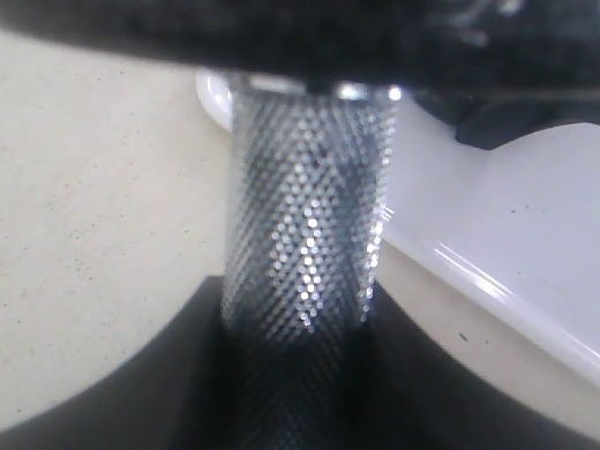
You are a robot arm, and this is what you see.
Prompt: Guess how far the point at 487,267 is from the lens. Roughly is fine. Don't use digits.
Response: eleven inches

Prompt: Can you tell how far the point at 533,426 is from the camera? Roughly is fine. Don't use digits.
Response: three inches

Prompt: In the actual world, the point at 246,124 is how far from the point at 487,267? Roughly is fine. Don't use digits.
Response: eight inches

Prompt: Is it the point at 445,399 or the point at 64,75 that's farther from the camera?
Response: the point at 64,75

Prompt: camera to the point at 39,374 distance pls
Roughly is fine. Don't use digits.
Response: nine inches

